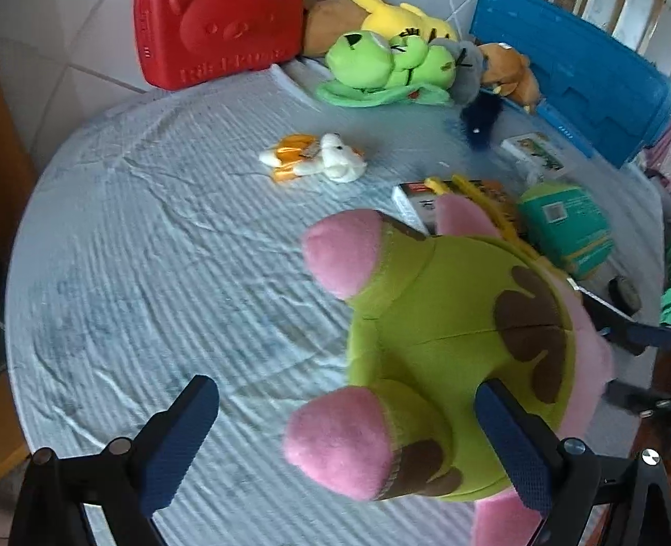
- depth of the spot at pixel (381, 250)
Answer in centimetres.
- 12.6 cm
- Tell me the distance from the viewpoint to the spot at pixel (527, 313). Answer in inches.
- 4.4 in
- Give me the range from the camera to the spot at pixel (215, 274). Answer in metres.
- 0.249 m
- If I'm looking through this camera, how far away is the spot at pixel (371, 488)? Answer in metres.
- 0.081 m
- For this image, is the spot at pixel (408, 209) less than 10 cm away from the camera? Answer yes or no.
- No
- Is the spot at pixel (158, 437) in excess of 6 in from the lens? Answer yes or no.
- No
